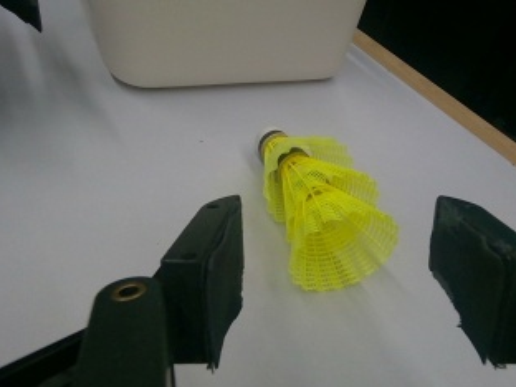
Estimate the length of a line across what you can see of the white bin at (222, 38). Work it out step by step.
Real size ≈ 23.1 cm
Opposite edges: (98, 43), (349, 43)
Apparent size = 349 - 98 = 251 px
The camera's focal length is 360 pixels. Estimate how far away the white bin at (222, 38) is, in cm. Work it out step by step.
Depth = focal length · real size / apparent size = 360 · 23.1 / 251 = 33.1 cm
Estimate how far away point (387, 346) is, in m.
0.200
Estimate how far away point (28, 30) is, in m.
0.327
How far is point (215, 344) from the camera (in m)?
0.073
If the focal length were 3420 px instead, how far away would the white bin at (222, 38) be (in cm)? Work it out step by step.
Depth = focal length · real size / apparent size = 3420 · 23.1 / 251 = 314.7 cm
